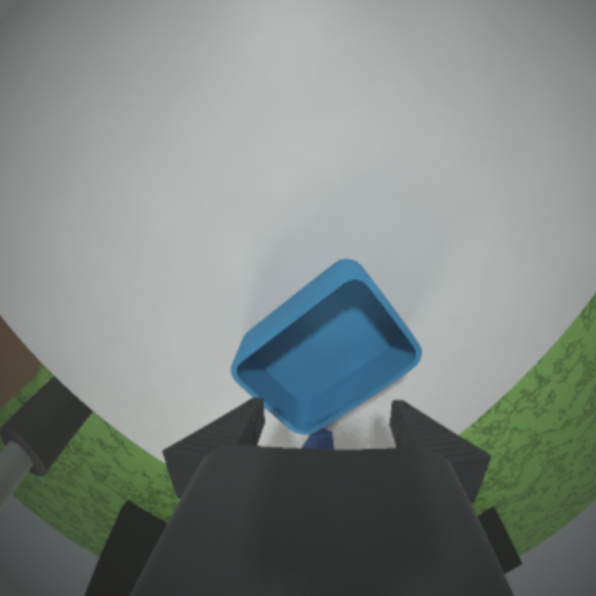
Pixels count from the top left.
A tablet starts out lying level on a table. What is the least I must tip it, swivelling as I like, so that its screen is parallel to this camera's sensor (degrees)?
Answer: roughly 19 deg
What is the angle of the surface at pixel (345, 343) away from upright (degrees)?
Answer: roughly 90 deg
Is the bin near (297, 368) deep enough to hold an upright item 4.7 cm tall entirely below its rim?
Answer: no
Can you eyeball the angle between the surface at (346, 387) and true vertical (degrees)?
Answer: roughly 1 deg
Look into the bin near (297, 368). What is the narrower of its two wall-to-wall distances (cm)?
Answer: roughly 6.7 cm
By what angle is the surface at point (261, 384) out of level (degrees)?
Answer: roughly 90 deg
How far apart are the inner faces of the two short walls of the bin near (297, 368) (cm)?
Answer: roughly 9.4 cm
